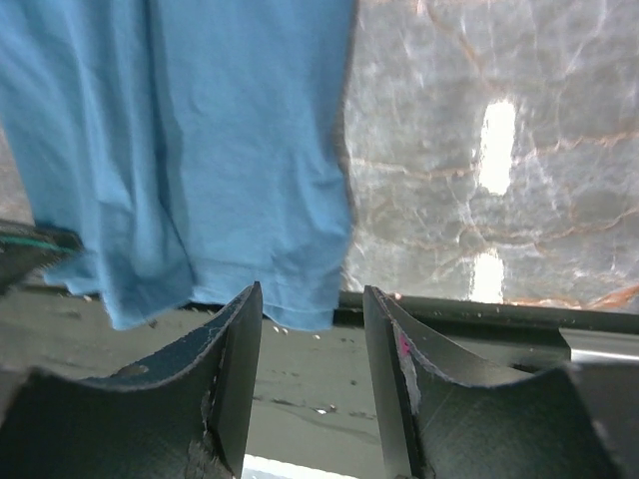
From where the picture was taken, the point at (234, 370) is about 0.097 meters away.
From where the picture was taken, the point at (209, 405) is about 0.076 meters away.
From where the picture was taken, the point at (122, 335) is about 0.280 meters away.
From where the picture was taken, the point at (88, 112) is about 0.192 meters away.
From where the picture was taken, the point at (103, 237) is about 0.197 meters away.
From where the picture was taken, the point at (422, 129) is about 0.177 meters away.
